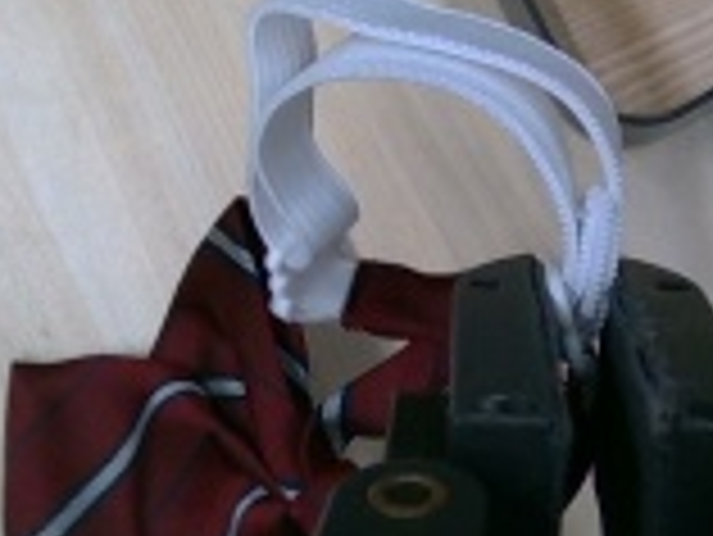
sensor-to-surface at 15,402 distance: 24.6 cm.
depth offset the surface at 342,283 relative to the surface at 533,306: 6.8 cm.
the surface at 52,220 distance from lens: 25.0 cm.
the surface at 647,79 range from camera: 22.8 cm.
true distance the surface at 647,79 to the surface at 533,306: 14.8 cm.
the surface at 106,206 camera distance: 24.9 cm.
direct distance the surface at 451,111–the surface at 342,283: 9.0 cm.
